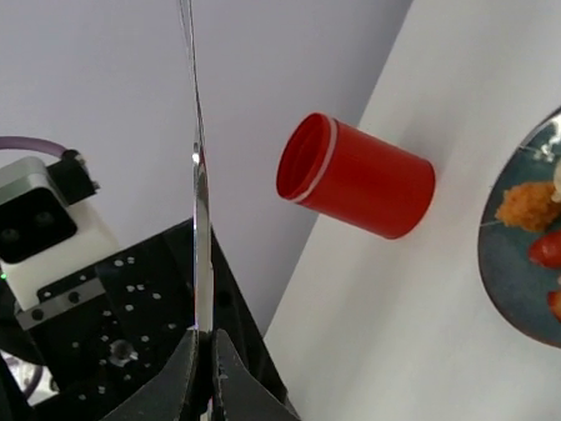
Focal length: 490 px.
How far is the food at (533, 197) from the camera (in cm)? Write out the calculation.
True size ≈ 3.8 cm
Opposite edges: (525, 229), (538, 181)
Apparent size = √((538 − 525)² + (229 − 181)²) = 50 px
Depth = focal length × true size / apparent size = 490 × 3.8 / 50 = 37.2 cm
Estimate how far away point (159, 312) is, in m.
0.241
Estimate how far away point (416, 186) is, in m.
0.549
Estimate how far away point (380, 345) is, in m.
0.563
